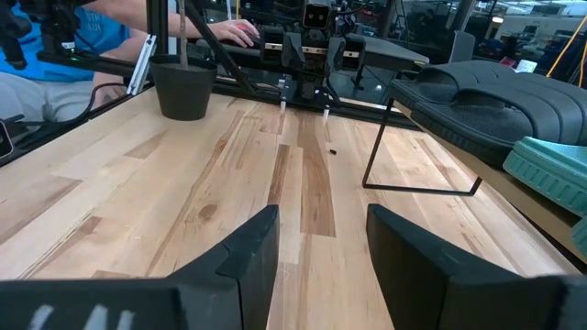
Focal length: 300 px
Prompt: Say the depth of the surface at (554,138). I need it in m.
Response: 0.230 m

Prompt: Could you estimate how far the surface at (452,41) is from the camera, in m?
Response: 3.363 m

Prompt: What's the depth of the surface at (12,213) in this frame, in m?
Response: 0.293 m

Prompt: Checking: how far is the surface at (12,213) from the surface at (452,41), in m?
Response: 3.964 m

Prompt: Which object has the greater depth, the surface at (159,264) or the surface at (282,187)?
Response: the surface at (282,187)

